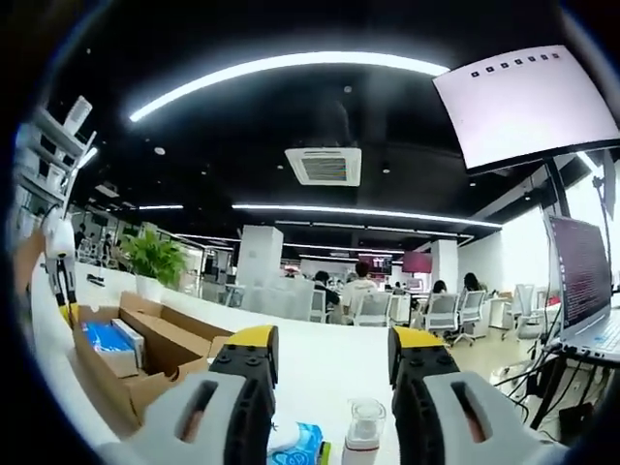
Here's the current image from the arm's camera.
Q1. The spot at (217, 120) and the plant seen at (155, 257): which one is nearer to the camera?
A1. The plant seen at (155, 257)

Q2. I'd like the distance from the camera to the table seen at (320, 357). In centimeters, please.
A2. Approximately 52.7 centimeters

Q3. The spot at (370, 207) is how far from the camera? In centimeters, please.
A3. Approximately 417.9 centimeters

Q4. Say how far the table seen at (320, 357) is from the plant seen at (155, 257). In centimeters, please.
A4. Approximately 79.5 centimeters

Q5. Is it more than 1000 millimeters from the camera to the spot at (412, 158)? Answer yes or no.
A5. Yes

